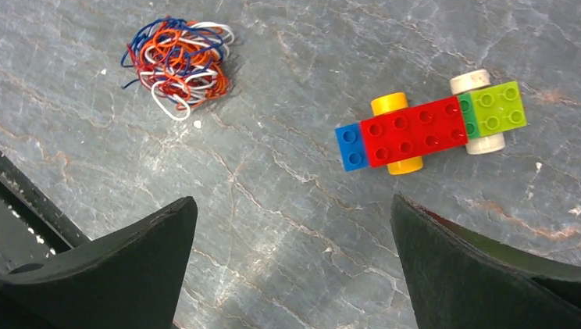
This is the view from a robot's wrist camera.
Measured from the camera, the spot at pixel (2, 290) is 5.3 cm away.
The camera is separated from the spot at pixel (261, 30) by 28.7 cm.
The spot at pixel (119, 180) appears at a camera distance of 30.9 cm.
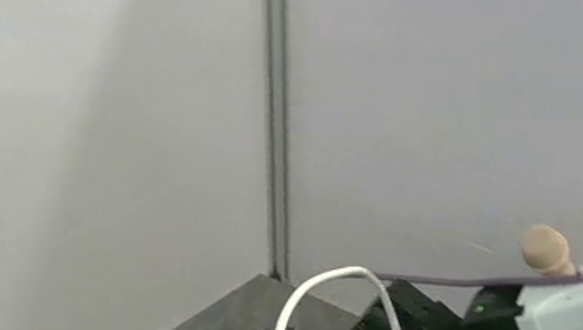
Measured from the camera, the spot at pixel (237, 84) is 111.6 cm away.
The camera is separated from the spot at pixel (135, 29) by 93.9 cm.
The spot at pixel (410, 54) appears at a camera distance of 101.1 cm.
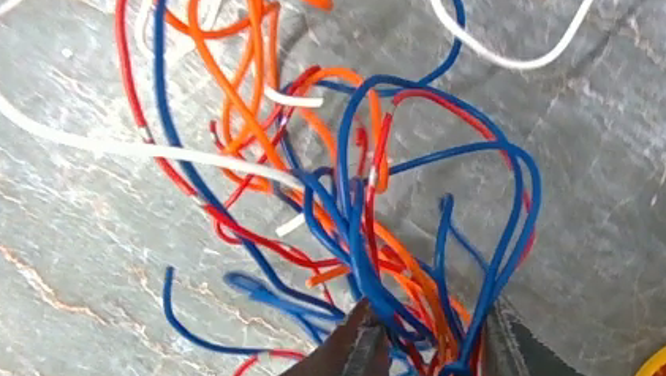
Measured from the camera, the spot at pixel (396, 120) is 18.5 cm away.
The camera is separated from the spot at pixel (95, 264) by 21.1 cm.
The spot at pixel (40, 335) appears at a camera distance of 21.8 cm.
